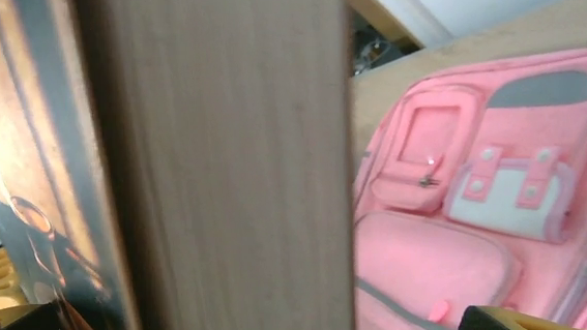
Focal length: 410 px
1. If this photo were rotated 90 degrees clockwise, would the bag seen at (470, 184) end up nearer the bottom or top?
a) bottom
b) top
a
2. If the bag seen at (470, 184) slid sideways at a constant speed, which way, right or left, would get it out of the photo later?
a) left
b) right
a
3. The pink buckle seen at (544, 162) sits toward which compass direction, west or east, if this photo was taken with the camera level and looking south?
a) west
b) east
a
